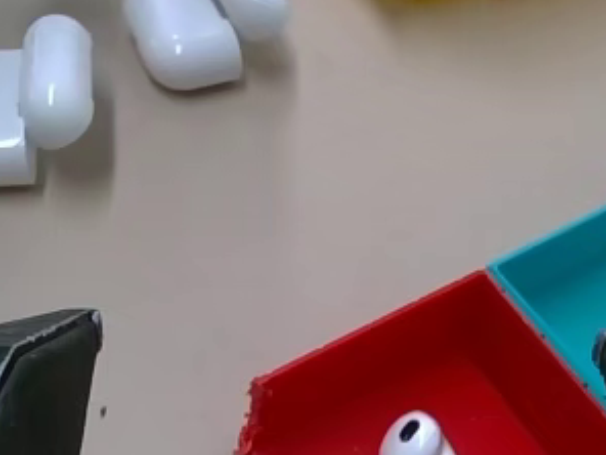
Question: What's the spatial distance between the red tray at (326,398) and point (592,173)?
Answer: About 13.2 cm, straight-line.

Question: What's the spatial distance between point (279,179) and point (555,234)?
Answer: About 8.7 cm, straight-line.

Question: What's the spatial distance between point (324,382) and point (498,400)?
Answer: About 4.9 cm, straight-line.

